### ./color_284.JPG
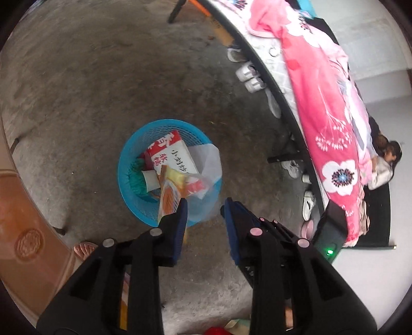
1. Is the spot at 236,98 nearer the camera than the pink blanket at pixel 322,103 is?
Nope
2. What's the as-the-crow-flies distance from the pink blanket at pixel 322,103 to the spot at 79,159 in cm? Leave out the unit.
89.2
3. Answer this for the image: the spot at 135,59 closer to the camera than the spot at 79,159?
Nope
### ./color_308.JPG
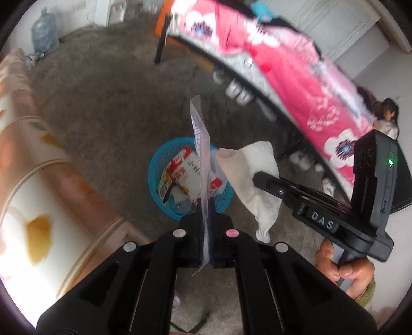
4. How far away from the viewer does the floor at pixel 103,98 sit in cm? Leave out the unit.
64.5
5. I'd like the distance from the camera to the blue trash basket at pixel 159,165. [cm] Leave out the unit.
47.7
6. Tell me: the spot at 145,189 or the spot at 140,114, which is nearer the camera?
spot at 145,189
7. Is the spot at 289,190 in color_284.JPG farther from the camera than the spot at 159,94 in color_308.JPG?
Yep
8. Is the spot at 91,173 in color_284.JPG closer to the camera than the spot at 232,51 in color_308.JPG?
Yep
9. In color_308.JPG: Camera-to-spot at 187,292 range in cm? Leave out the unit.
48.2
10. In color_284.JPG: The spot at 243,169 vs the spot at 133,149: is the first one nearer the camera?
Nope
